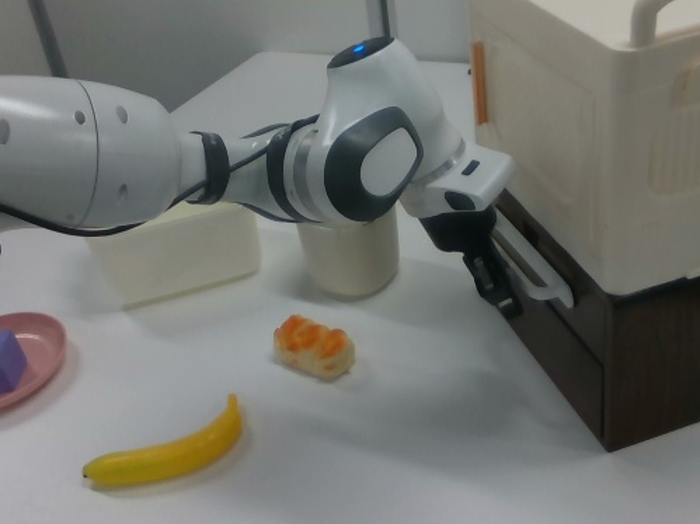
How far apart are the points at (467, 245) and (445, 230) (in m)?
0.030
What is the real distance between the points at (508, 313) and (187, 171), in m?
0.397
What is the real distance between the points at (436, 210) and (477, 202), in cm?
5.2
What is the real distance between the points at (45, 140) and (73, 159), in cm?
2.2
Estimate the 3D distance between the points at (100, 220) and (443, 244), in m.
0.383
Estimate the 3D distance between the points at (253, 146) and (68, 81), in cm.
23.9
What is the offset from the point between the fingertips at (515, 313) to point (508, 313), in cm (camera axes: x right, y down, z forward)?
-1.1, -0.1, -1.8
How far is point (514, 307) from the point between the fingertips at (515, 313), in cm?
2.4
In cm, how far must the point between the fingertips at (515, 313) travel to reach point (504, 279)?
6.3
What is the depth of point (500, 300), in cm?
91.6
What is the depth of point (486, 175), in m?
0.804
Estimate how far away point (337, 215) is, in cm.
76.0
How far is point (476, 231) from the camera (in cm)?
86.5
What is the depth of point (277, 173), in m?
0.791
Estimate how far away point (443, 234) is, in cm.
86.8
